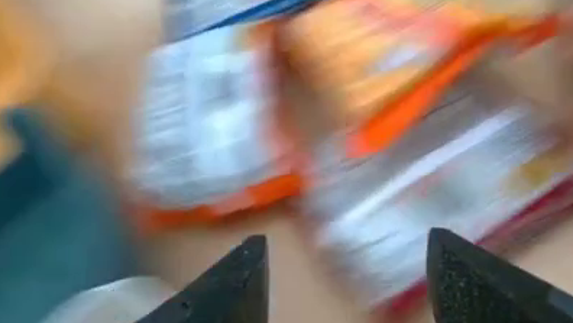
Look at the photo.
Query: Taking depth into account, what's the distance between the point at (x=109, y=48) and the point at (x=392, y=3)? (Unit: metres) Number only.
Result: 0.248
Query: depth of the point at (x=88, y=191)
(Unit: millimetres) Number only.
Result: 331
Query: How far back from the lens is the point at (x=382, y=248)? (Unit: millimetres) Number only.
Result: 225
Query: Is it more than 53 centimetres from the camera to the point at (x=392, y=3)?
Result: No.
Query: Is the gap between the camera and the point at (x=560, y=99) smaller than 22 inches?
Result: Yes.
